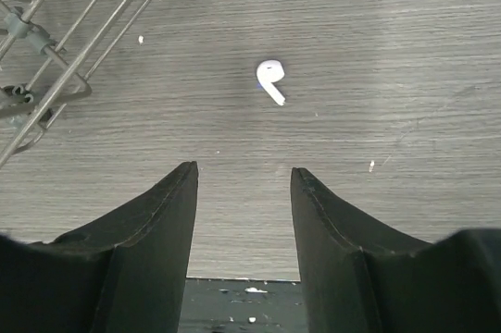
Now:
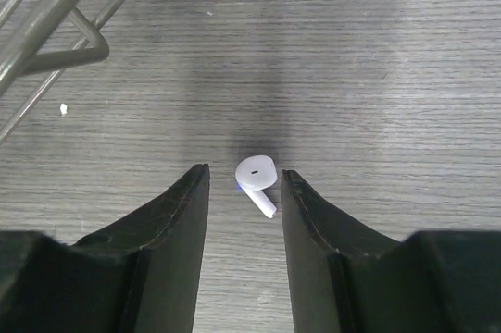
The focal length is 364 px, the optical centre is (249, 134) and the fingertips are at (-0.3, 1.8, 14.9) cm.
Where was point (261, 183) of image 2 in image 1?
[273, 76]
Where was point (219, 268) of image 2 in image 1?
[247, 150]
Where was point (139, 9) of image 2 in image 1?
out of view
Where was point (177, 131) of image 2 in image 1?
[216, 49]
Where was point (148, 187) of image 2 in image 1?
[197, 91]
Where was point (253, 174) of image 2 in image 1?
[268, 69]
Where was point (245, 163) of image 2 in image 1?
[262, 64]
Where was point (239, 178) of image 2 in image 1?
[259, 76]
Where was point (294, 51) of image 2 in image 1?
out of view
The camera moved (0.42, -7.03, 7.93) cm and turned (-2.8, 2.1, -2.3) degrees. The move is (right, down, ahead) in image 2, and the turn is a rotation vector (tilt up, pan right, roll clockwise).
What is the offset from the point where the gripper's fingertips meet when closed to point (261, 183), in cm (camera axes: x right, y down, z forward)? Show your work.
Match in image 1: (273, 76)
Lens distortion: small
Corrected for the turn = (273, 76) rotated by (2.8, -2.1, 2.3) degrees = (262, 58)
Parallax in y = 58 − 183 = -125 px
Pixels from centre = 58 − 134 = -76 px
Depth = (focal length × move down − pixels from centre × move ahead) ÷ parallax = (364 × (-7.03) − (-76) × 7.93) ÷ (-125) = (-2558.92 − (-602.68)) ÷ (-125) = -1956.24 ÷ (-125) = 15.6 cm
Right of the camera = (x − centre x) × depth ÷ focal length = (261 − 249) × 15.6 ÷ 364 = 0.5 cm
Down from the camera = (y − centre y) × depth ÷ focal length = (183 − 134) × 15.6 ÷ 364 = 2.1 cm
From the fingertips = (right, down, depth) − fingertips = (0.5, 2.1, 15.6) − (-0.3, 1.8, 14.9) = (0.8, 0.3, 0.7) cm
Between the fingers? yes
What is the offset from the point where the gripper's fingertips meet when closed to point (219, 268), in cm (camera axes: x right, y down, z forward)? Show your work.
Match in image 1: (247, 150)
Lens distortion: small
Corrected for the turn = (247, 150) rotated by (2.8, -2.1, 2.3) degrees = (233, 132)
Parallax in y = 132 − 268 = -136 px
Pixels from centre = 132 − 134 = -2 px
Depth = (focal length × move down − pixels from centre × move ahead) ÷ parallax = (364 × (-7.03) − (-2) × 7.93) ÷ (-136) = (-2558.92 − (-15.86)) ÷ (-136) = -2543.06 ÷ (-136) = 18.7 cm
Right of the camera = (x − centre x) × depth ÷ focal length = (219 − 249) × 18.7 ÷ 364 = -1.5 cm
Down from the camera = (y − centre y) × depth ÷ focal length = (268 − 134) × 18.7 ÷ 364 = 6.9 cm
From the fingertips = (right, down, depth) − fingertips = (-1.5, 6.9, 18.7) − (-0.3, 1.8, 14.9) = (-1.2, 5.1, 3.8) cm
Between the fingers? no
